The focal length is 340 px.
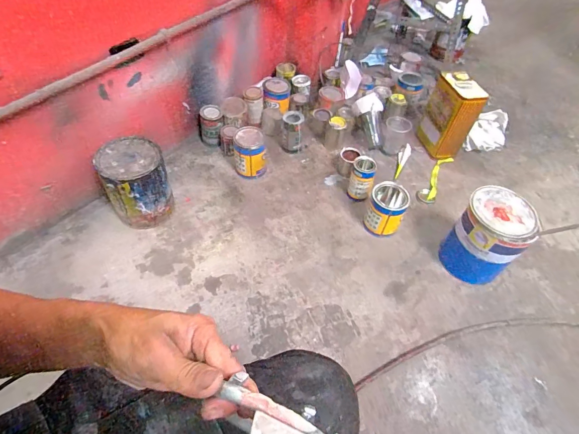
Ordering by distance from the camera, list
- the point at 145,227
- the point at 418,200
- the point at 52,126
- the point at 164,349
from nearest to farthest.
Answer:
the point at 164,349 < the point at 52,126 < the point at 145,227 < the point at 418,200

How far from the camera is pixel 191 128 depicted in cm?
116.3

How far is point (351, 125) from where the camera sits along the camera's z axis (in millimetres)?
1275

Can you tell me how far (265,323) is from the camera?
82.7cm

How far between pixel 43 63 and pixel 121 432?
0.730 meters

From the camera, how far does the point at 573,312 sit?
2.972 ft

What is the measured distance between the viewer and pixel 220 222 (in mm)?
1013

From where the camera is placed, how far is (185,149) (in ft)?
3.832

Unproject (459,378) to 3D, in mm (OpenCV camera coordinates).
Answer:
(385, 366, 775)

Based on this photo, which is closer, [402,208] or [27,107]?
[27,107]

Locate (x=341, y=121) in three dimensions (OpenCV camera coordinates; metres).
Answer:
(0.178, -0.325, 1.167)

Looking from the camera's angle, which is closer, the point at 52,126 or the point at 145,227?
the point at 52,126

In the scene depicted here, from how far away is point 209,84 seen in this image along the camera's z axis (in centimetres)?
111.9

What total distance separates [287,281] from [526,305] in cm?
63.0

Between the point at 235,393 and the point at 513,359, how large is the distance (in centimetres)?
83.0

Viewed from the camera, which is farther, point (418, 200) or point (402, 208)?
point (418, 200)

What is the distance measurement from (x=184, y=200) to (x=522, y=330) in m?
0.983

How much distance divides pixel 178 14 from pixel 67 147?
1.462 ft

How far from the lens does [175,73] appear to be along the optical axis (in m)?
0.993

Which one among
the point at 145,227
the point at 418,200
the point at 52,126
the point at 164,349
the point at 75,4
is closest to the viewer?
the point at 164,349

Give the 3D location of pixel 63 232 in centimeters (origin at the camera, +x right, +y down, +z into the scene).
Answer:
(-62.1, 4.2, 93.7)

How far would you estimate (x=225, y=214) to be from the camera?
1032 millimetres

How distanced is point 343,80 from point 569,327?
1.012 metres
